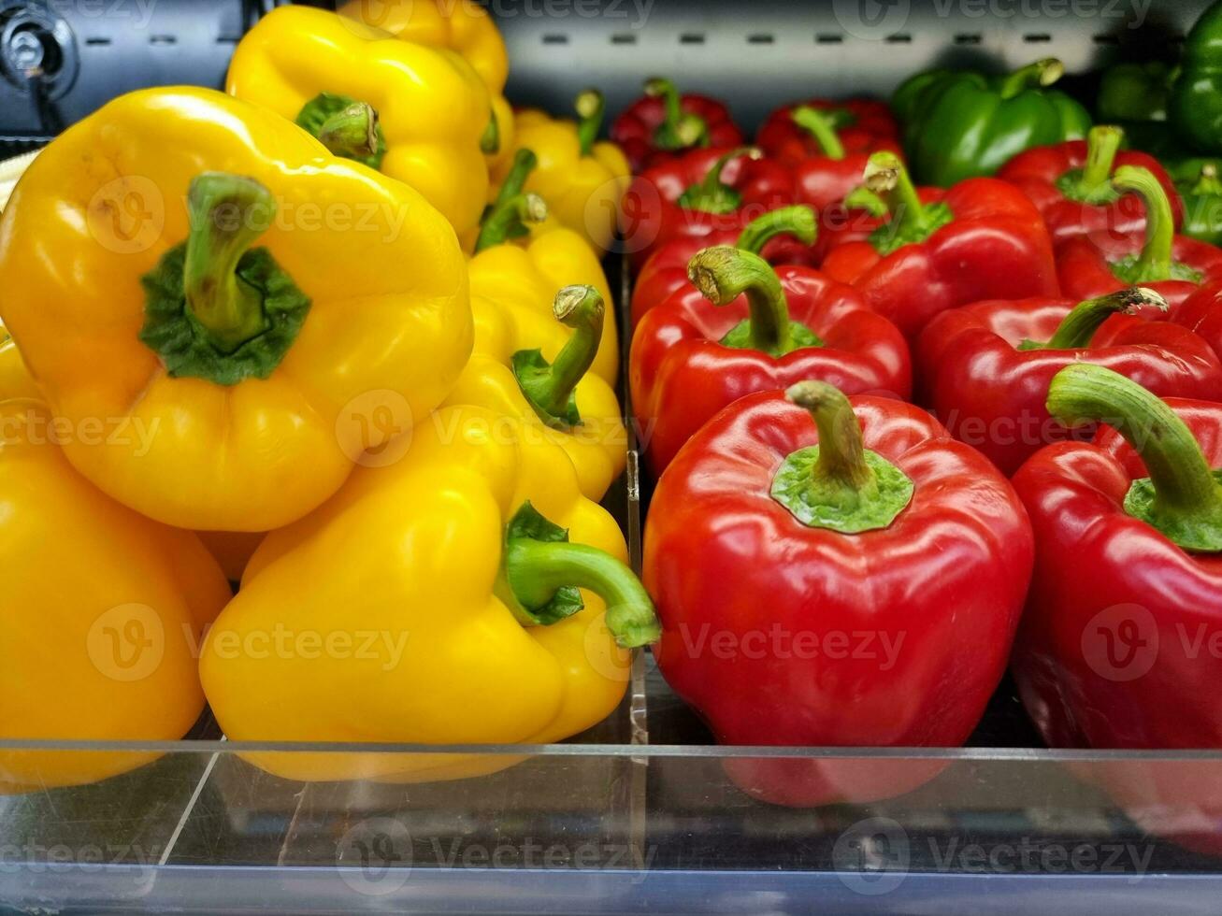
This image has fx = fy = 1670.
Question: distance from camera to the surface at [671, 759]?
Answer: roughly 36.2 cm

Question: distance from camera to the green bell pepper at [983, 119]?
Answer: roughly 65.8 cm

Question: distance from camera to the yellow bell pepper at [432, 612]?
Answer: roughly 37.4 cm

Question: distance from camera to the red bell pepper at [835, 584]?
Answer: roughly 37.3 cm

Question: distance from camera to the surface at [772, 708]?
Answer: roughly 38.7 cm

Question: distance from camera to the green pepper stem at [222, 253]?
Answer: roughly 34.1 cm

Question: I'd like the distance from the camera to the surface at [441, 513].
Answer: roughly 37.5 cm

